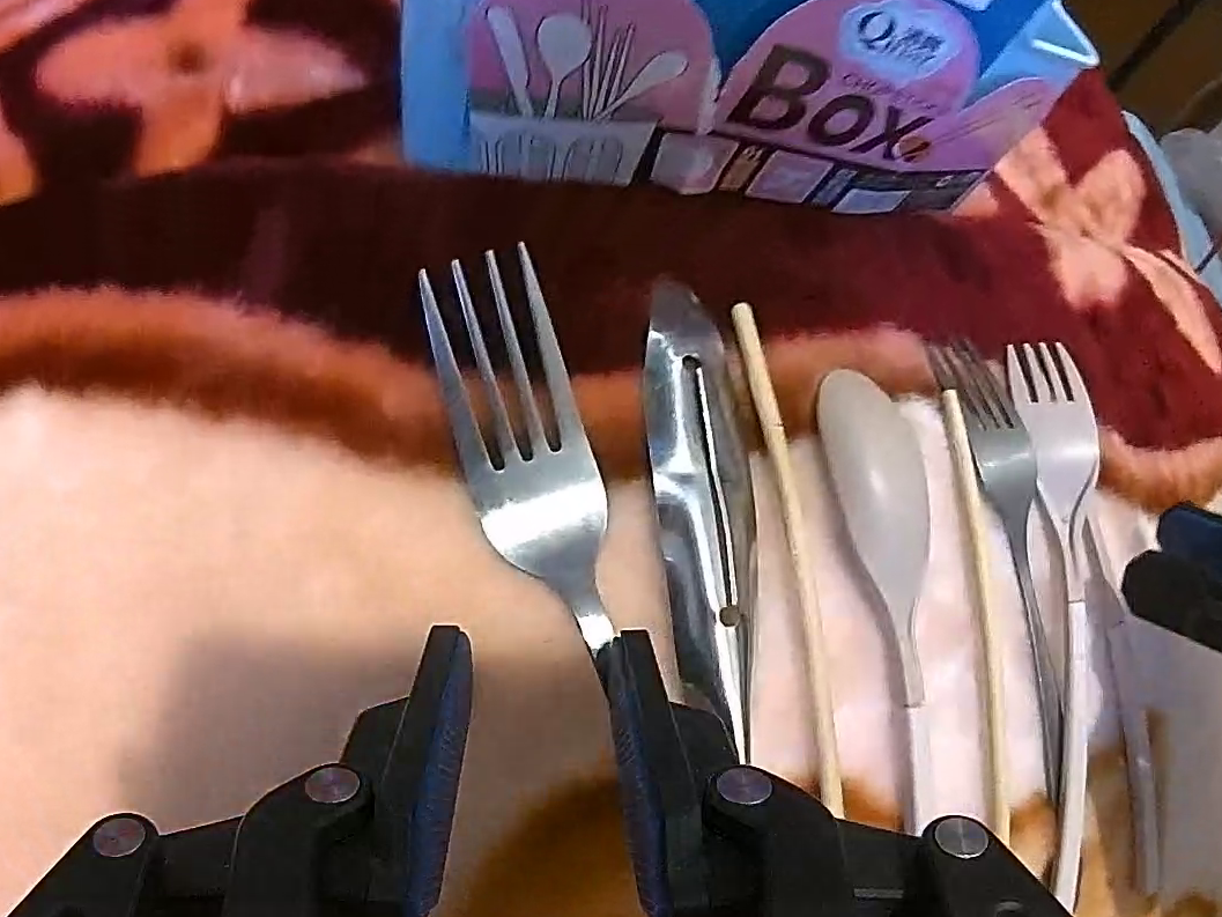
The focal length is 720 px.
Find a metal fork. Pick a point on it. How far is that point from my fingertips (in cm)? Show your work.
Where the fingertips would meet: at (545, 650), depth: about 13.1 cm
Metal fork: at (539, 494), depth: about 13.8 cm
Forward = object depth - fingertip depth = 13.8 - 13.1 = 0.7 cm
Right of the fingertips: about -0.1 cm
Down from the fingertips: about -2.9 cm
Total distance = sqrt(forward^2 + right^2 + down^2) = sqrt(0.7^2 + (-0.1)^2 + (-2.9)^2) = 3.0 cm
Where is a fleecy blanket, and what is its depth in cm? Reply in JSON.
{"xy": [121, 504], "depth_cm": 12.5}
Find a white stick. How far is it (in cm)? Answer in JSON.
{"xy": [745, 317], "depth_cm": 15.8}
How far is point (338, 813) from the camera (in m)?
0.073
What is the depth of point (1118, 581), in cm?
16.4
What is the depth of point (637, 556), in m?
0.141
